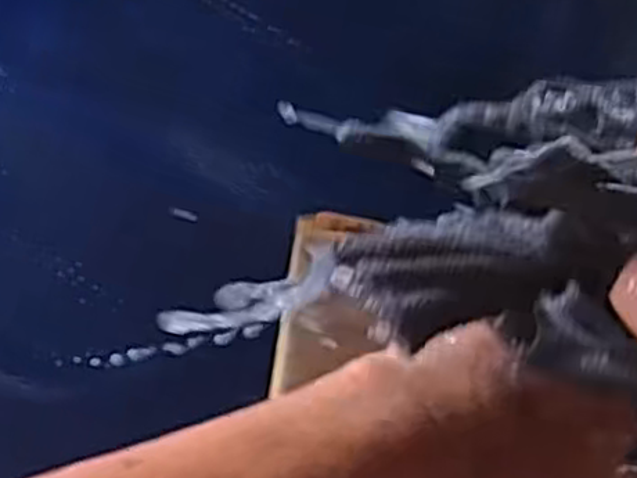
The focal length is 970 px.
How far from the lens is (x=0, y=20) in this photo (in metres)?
0.533

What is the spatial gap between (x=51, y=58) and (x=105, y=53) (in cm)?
2.9

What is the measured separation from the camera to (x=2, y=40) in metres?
0.530

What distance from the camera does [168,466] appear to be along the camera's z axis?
316 millimetres

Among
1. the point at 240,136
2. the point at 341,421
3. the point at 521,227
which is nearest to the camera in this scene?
the point at 521,227

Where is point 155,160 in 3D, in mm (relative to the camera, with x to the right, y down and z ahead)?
(-83, -41, 497)

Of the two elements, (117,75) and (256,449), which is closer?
(256,449)

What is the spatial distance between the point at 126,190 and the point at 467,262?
0.240m

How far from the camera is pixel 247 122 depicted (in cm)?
49.8

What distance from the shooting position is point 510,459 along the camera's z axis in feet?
1.161

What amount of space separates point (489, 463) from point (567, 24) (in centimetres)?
28.0

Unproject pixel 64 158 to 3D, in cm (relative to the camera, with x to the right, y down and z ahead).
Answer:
(-13.2, -4.2, 50.2)

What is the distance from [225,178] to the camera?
0.488m

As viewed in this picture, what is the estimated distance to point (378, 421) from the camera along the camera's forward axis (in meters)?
0.339

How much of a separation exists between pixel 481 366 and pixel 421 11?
241 mm

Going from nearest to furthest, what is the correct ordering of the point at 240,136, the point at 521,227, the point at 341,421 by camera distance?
the point at 521,227 < the point at 341,421 < the point at 240,136

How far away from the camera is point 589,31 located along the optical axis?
531 millimetres

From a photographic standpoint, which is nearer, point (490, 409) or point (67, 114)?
point (490, 409)

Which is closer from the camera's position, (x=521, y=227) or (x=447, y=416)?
(x=521, y=227)

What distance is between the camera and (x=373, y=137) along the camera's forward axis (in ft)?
1.045

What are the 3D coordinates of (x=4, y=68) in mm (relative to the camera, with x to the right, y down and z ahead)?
(-170, -93, 525)

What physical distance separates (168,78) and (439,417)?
259 millimetres

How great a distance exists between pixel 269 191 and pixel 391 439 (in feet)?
0.597
